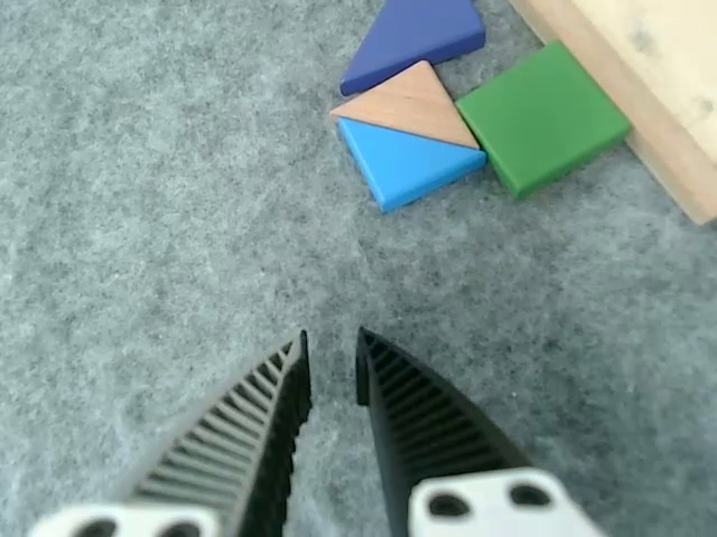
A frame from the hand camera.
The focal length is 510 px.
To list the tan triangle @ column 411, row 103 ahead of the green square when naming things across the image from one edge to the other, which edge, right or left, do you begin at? left
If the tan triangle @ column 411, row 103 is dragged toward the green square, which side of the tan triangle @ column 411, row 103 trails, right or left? left
